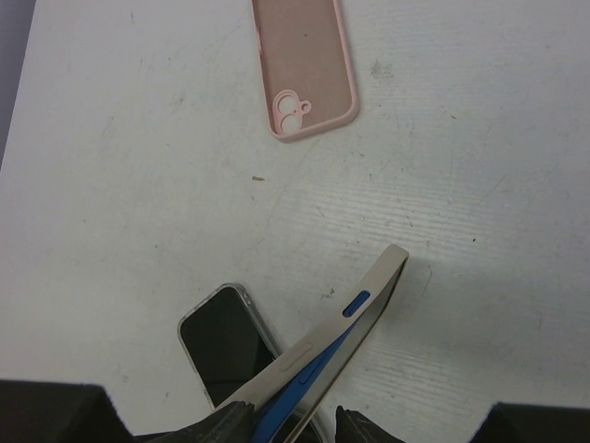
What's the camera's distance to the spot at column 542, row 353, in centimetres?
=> 21.7 centimetres.
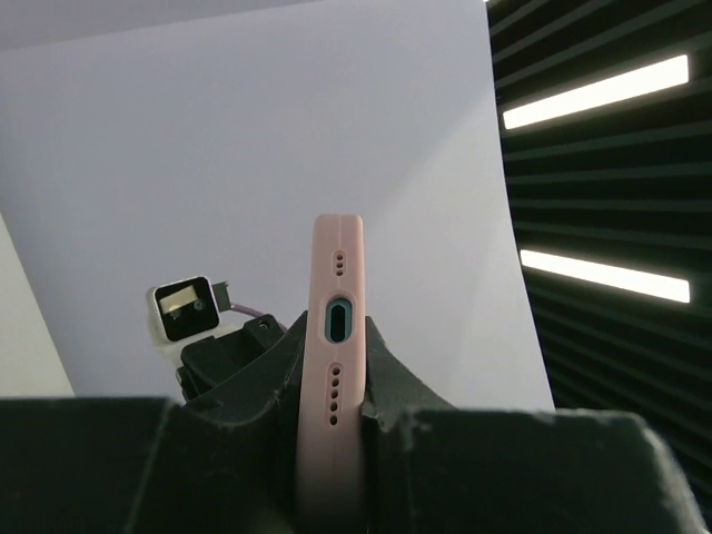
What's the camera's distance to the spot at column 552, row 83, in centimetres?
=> 239.8 centimetres.
